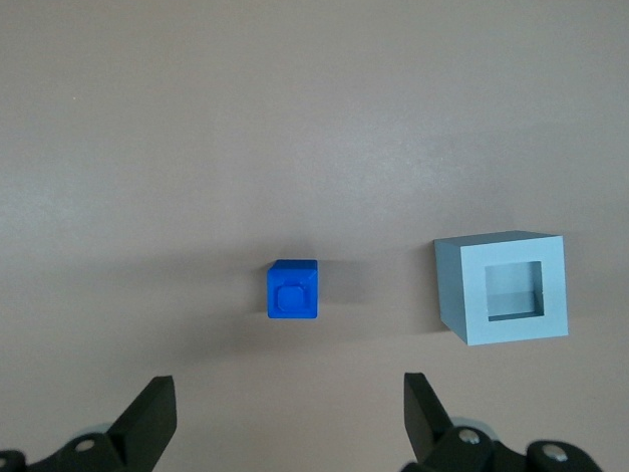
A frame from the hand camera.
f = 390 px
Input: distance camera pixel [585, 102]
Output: 15.8 inches
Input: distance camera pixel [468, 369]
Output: 16.8 inches
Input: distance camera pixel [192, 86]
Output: 15.9 inches
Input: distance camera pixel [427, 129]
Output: 16.0 inches
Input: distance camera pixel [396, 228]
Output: 16.4 inches
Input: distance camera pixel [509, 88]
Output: 15.8 inches
